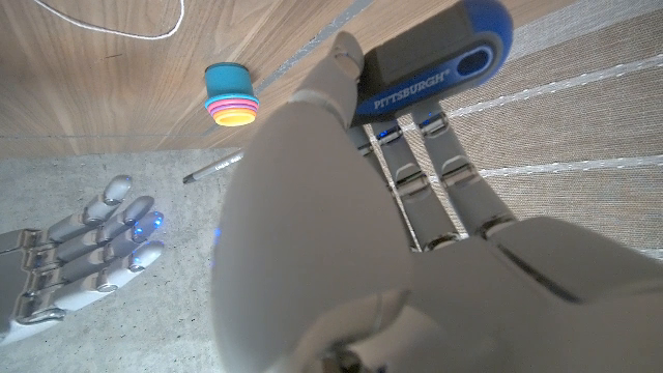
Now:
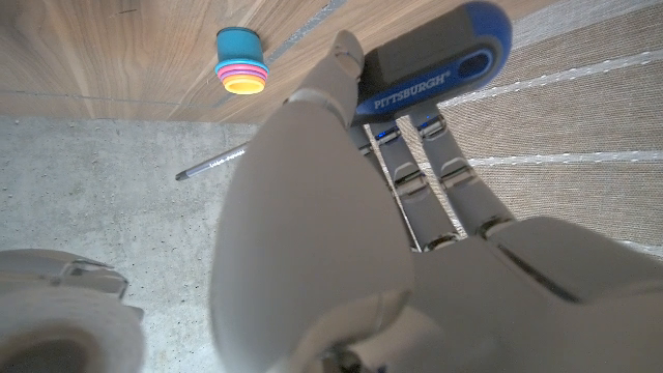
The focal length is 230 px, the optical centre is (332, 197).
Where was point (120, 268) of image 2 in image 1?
[110, 309]
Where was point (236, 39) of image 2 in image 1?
[225, 75]
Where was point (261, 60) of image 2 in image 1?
[251, 92]
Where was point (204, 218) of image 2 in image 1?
[198, 246]
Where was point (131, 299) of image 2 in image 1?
[122, 341]
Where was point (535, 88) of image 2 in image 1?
[519, 102]
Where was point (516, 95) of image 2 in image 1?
[501, 109]
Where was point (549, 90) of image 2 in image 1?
[532, 103]
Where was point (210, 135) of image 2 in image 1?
[200, 161]
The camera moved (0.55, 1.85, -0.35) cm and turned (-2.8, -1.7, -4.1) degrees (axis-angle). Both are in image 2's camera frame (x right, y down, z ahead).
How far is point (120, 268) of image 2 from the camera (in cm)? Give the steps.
Match in image 1: (110, 309)
Lens distortion: small, but non-square pixels can throw off triangulation
Estimated depth ≈ 70.4 cm
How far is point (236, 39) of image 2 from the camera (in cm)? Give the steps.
Match in image 1: (225, 75)
Lens distortion: small, but non-square pixels can throw off triangulation
Estimated depth ≈ 29.9 cm
